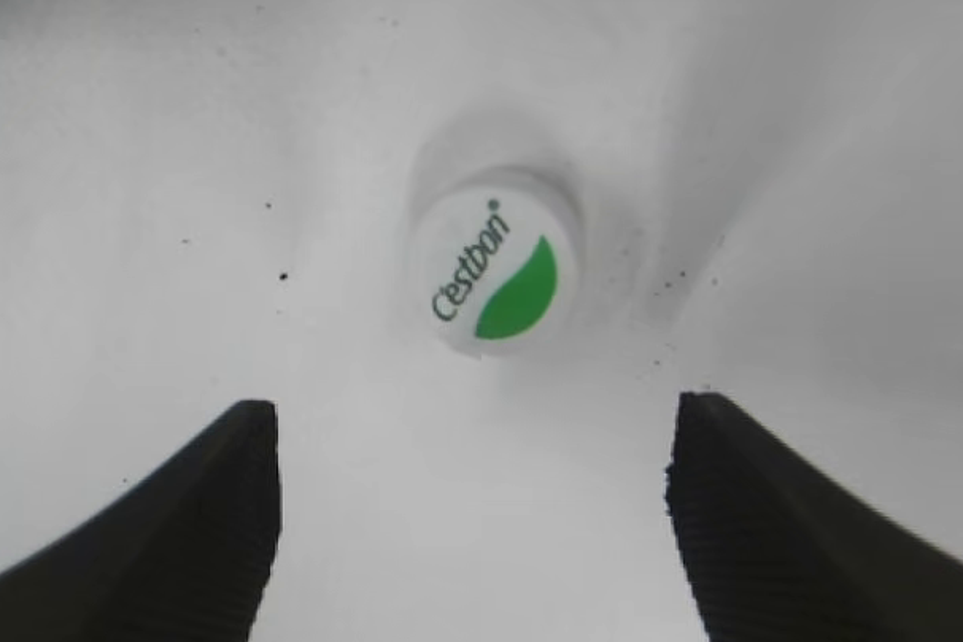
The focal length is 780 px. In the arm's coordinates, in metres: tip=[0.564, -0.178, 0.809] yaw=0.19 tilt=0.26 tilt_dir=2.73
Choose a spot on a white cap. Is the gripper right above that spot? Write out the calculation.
White cap: at (496, 266)
Going straight down, the gripper lands at: (507, 385)
Error right in the picture ~ 0.000 m
Error up in the picture ~ 0.026 m
Picture right, in the arm's axes = (cos(yaw), sin(yaw)) = (cos(0.19), sin(0.19)) = (0.982, 0.189)
Picture up, in the arm's axes = (-sin(yaw), cos(yaw)) = (-0.189, 0.982)
Move = error right * picture right + error up * picture up = 0.000 * (0.982, 0.189) + 0.026 * (-0.189, 0.982) = (-0.005, 0.026) m
Target = tip + move = (0.564, -0.178) + (-0.005, 0.026) = (0.559, -0.152) m
Length of the move = sqrt((-0.005)**2 + 0.026**2) = 0.026 m
Lined up (within 0.02 m)? 0.026 >= 0.02, so no
